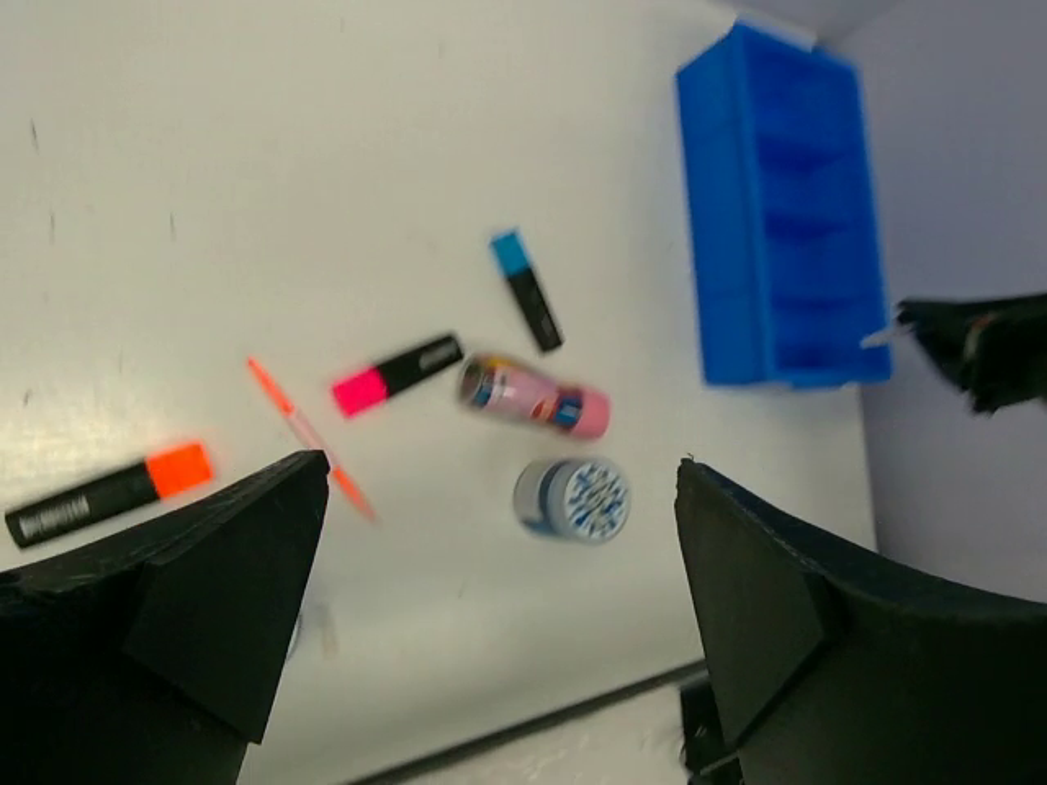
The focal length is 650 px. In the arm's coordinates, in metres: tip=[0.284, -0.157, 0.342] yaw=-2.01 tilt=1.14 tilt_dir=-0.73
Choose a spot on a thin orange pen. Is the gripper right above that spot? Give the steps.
Thin orange pen: pixel (306, 434)
Where the gripper would land: (255, 494)
Offset right in the image ≈ 0.030 m
Offset up in the image ≈ 0.043 m
Image right, in the arm's axes = (cos(yaw), sin(yaw)) = (cos(-2.01), sin(-2.01)) = (-0.425, -0.905)
Image up, in the arm's axes = (-sin(yaw), cos(yaw)) = (0.905, -0.425)
Move = offset right · image right + offset up · image up = 0.030 · (-0.425, -0.905) + 0.043 · (0.905, -0.425) = (0.026, -0.045) m
Goal = tip + move = (0.284, -0.157) + (0.026, -0.045) = (0.310, -0.202) m
Length of the move = √(0.026² + (-0.045)²) = 0.052 m
Lined up (within 0.02 m)? 0.052 ≥ 0.02, so no
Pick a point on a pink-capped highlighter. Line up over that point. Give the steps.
Pink-capped highlighter: pixel (368, 388)
Where the gripper would land: (255, 494)
Offset right in the image ≈ 0.067 m
Offset up in the image ≈ 0.076 m
Image right, in the arm's axes = (cos(yaw), sin(yaw)) = (cos(-2.01), sin(-2.01)) = (-0.425, -0.905)
Image up, in the arm's axes = (-sin(yaw), cos(yaw)) = (0.905, -0.425)
Move = offset right · image right + offset up · image up = 0.067 · (-0.425, -0.905) + 0.076 · (0.905, -0.425) = (0.040, -0.093) m
Goal = tip + move = (0.284, -0.157) + (0.040, -0.093) = (0.324, -0.250) m
Length of the move = √(0.040² + (-0.093)²) = 0.101 m
Lined up before the move (within 0.02 m)? 0.101 ≥ 0.02, so no
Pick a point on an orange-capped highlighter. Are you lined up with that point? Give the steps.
Orange-capped highlighter: pixel (169, 473)
Where the gripper would land: (255, 494)
Offset right in the image ≈ -0.053 m
Offset up in the image ≈ 0.012 m
Image right, in the arm's axes = (cos(yaw), sin(yaw)) = (cos(-2.01), sin(-2.01)) = (-0.425, -0.905)
Image up, in the arm's axes = (-sin(yaw), cos(yaw)) = (0.905, -0.425)
Move = offset right · image right + offset up · image up = -0.053 · (-0.425, -0.905) + 0.012 · (0.905, -0.425) = (0.033, 0.043) m
Goal = tip + move = (0.284, -0.157) + (0.033, 0.043) = (0.317, -0.114) m
Length of the move = √(0.033² + 0.043²) = 0.054 m
Lined up (within 0.02 m)? 0.054 ≥ 0.02, so no
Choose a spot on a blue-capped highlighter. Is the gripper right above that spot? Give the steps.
Blue-capped highlighter: pixel (507, 246)
Where the gripper would land: (255, 494)
Offset right in the image ≈ 0.175 m
Offset up in the image ≈ 0.205 m
Image right, in the arm's axes = (cos(yaw), sin(yaw)) = (cos(-2.01), sin(-2.01)) = (-0.425, -0.905)
Image up, in the arm's axes = (-sin(yaw), cos(yaw)) = (0.905, -0.425)
Move = offset right · image right + offset up · image up = 0.175 · (-0.425, -0.905) + 0.205 · (0.905, -0.425) = (0.111, -0.245) m
Goal = tip + move = (0.284, -0.157) + (0.111, -0.245) = (0.395, -0.402) m
Length of the move = √(0.111² + (-0.245)²) = 0.269 m
Lined up (within 0.02 m)? 0.269 ≥ 0.02, so no
